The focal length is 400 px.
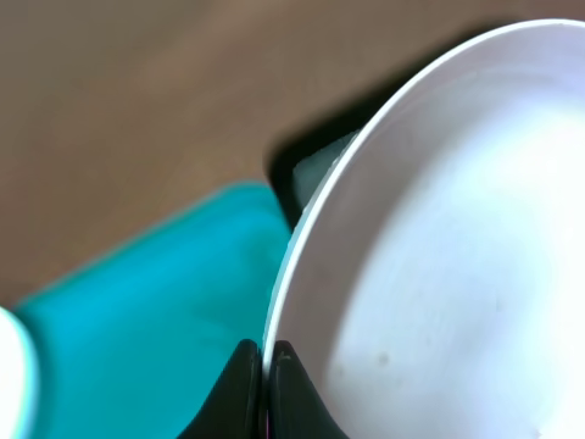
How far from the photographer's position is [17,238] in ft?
1.46

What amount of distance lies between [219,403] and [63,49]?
51.1 cm

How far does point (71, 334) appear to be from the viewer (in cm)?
35.2

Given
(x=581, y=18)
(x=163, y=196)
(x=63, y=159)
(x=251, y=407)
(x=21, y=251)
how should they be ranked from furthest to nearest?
(x=63, y=159) → (x=21, y=251) → (x=163, y=196) → (x=581, y=18) → (x=251, y=407)

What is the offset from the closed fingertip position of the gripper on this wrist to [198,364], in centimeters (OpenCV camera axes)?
(-6.4, 7.6, 20.0)

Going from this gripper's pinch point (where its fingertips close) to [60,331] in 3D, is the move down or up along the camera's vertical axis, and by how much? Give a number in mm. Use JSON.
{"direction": "down", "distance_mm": 72}

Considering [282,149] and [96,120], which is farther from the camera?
[96,120]

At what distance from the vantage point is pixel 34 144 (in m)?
0.51

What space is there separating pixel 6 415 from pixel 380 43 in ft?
1.55

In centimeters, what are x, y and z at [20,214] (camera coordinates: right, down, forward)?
(-33.7, -0.7, 46.3)

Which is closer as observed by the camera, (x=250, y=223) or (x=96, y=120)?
(x=250, y=223)

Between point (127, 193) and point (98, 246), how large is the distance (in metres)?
0.06

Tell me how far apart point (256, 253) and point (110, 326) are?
0.496 feet

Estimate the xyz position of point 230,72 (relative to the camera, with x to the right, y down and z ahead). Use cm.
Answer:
(-6.6, -15.6, 41.7)

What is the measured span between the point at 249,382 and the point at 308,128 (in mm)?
299

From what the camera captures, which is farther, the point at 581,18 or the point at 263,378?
the point at 581,18

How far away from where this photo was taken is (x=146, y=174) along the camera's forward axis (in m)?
0.40

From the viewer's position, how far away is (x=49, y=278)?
1.300ft

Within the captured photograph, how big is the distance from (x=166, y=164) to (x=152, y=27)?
18.4cm

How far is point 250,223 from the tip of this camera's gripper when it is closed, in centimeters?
23.4

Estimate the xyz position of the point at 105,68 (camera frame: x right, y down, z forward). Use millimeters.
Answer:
(-235, -189, 478)

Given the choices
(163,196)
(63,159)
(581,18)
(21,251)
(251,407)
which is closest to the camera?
(251,407)

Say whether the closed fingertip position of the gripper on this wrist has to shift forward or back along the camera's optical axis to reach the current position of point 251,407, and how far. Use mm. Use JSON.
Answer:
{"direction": "back", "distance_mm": 27}

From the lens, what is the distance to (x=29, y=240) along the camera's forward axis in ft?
1.42

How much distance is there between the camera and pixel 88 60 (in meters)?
0.46

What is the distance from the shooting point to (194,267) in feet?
1.09

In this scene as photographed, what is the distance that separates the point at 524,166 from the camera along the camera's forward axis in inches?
5.66
